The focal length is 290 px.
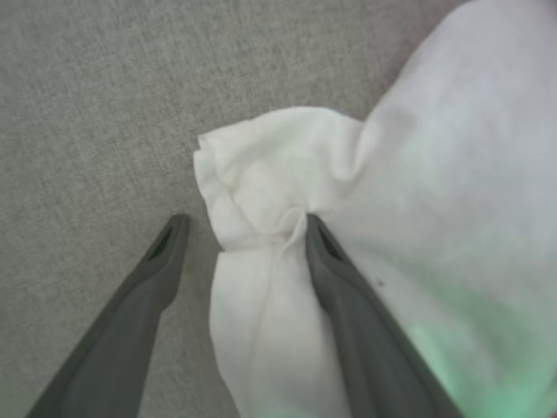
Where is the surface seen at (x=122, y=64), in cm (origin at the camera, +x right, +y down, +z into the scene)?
(-5.0, -4.7, 8.4)

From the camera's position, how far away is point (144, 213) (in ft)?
0.310

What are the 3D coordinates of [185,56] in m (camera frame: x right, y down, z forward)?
(-0.030, -0.049, 0.086)

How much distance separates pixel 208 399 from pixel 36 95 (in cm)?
13.1

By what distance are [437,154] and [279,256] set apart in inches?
2.32

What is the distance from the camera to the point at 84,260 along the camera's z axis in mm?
95

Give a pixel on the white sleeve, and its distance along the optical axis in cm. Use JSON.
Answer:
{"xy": [266, 186], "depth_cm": 9.9}

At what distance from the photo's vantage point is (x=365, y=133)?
9.8 cm

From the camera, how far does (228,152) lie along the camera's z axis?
92mm

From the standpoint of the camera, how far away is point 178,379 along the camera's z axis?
0.109 meters

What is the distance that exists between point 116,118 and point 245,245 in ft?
0.199

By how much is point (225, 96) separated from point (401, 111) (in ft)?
0.188

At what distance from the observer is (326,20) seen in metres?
0.091

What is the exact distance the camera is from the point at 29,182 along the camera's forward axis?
0.286 ft

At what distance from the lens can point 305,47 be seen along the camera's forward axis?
0.301ft
